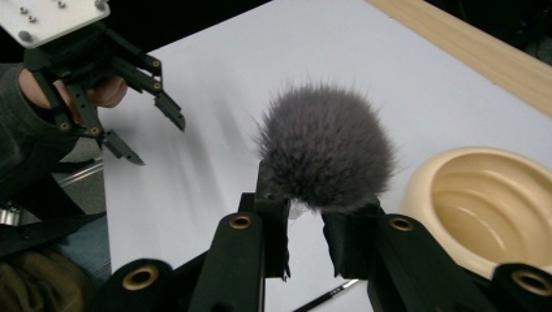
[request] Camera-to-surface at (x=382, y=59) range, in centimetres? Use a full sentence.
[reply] The range from the camera to the surface at (x=382, y=59) is 40.7 cm.
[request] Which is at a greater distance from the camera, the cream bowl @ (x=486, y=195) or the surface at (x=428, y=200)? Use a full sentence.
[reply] Of the pair the cream bowl @ (x=486, y=195) and the surface at (x=428, y=200), the one farther out is the cream bowl @ (x=486, y=195).
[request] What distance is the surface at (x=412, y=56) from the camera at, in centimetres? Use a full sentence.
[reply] The surface at (x=412, y=56) lies at roughly 39.7 cm from the camera.
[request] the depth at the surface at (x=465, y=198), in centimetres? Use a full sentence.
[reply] From the lens, the surface at (x=465, y=198) is about 23.1 cm away.
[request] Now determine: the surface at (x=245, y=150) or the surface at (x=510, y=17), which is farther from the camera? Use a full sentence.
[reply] Depth comparison of the surface at (x=245, y=150) and the surface at (x=510, y=17): the farther is the surface at (x=510, y=17).
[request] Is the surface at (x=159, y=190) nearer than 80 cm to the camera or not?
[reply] yes
